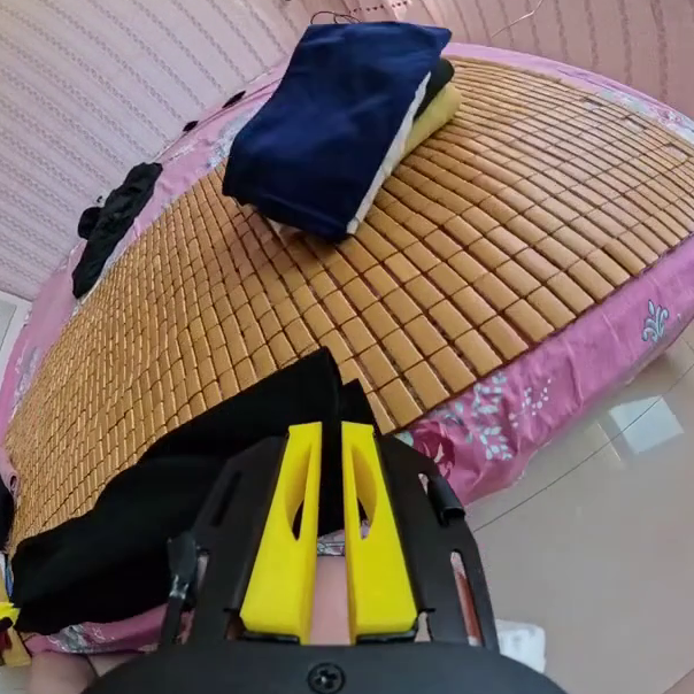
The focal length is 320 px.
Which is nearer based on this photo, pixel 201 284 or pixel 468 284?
pixel 468 284

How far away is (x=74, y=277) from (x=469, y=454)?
1.173 meters

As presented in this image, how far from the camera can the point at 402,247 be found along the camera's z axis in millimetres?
323

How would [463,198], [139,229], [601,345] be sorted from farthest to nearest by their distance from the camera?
[139,229], [463,198], [601,345]

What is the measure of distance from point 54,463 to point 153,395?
0.388 meters

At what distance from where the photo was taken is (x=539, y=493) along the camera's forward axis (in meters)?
0.549

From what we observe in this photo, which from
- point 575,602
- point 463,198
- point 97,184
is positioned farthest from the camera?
point 97,184

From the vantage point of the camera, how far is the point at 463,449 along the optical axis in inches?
8.87

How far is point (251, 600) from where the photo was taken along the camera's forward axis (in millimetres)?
50

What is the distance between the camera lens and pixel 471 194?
1.057 ft

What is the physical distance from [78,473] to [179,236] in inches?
19.36

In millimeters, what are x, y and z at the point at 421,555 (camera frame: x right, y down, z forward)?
(18, 46, 62)

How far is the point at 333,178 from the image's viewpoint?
0.318m

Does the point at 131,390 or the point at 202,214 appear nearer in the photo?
the point at 131,390

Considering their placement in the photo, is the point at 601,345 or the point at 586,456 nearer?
the point at 601,345

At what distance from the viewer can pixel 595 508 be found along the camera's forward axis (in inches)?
19.32

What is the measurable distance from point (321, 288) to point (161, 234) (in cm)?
55.5

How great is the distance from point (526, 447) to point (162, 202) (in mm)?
1015

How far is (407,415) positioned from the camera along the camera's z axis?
23.5cm

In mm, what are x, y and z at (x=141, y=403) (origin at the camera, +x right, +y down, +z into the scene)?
(-288, 67, 392)

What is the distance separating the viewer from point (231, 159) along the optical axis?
0.393 metres

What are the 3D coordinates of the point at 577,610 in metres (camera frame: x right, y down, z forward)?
(0.495, 0.492, 0.406)

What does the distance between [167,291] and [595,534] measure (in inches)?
37.04
